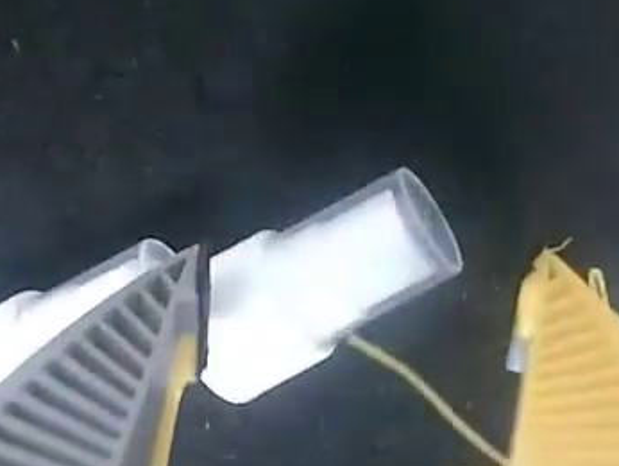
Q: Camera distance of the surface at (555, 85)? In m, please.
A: 0.134m
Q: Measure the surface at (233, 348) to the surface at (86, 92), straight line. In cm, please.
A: 5.4cm
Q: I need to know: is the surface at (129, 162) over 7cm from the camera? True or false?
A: True
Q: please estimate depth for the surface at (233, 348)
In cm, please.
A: 14.3cm
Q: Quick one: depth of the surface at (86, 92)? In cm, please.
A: 14.8cm
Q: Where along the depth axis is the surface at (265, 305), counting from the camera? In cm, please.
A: 14.1cm
